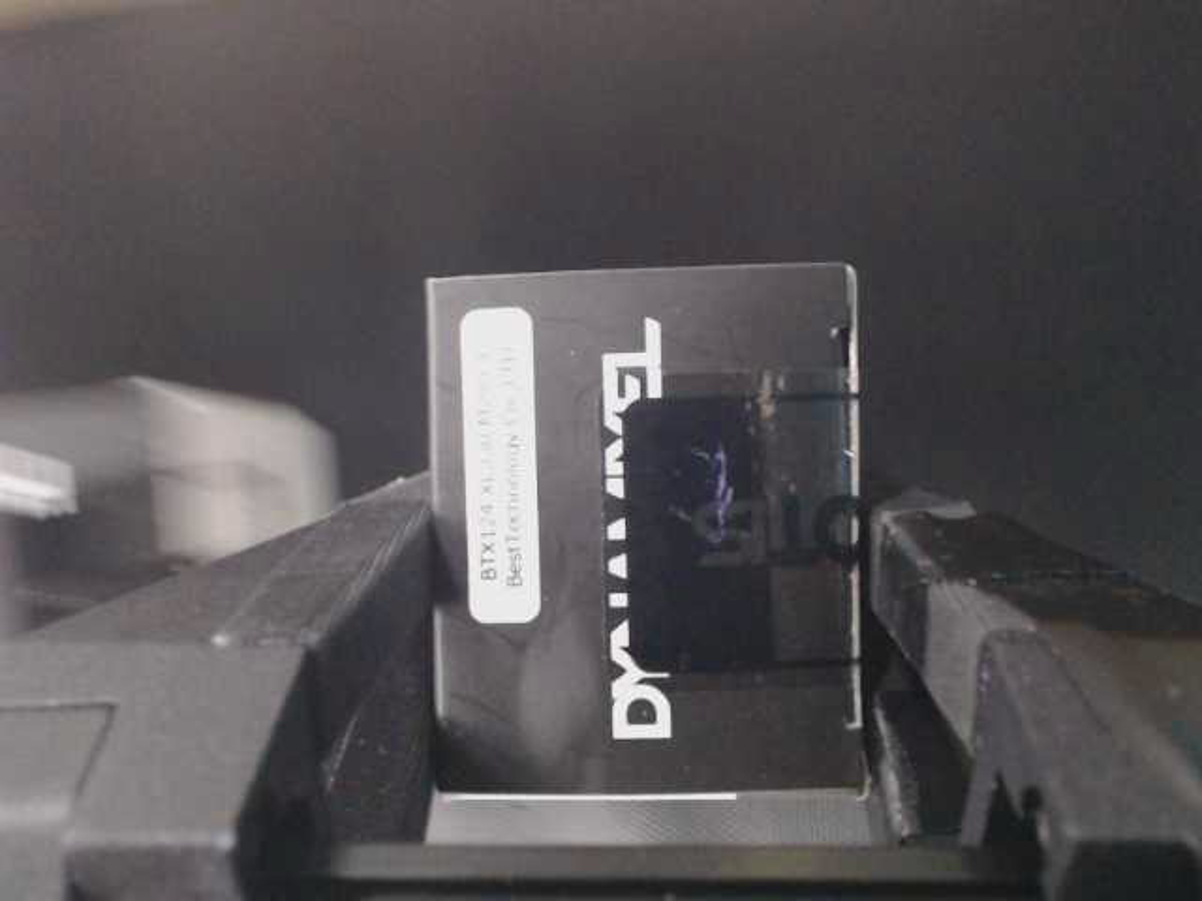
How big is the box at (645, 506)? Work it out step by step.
Actual span ≈ 5.6 cm
Edges: (642, 270), (649, 792)
Span in the image = √((649 - 642)² + (792 - 270)²) = 522 px
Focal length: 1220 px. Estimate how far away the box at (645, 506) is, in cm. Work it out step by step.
Depth = focal length · actual span / span in the image = 1220 · 5.6 / 522 = 13.1 cm
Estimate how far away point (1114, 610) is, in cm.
9.2
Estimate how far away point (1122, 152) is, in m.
0.23
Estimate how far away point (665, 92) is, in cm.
23.8
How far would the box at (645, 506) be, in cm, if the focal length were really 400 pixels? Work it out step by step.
Depth = focal length · actual span / span in the image = 400 · 5.6 / 522 = 4.3 cm
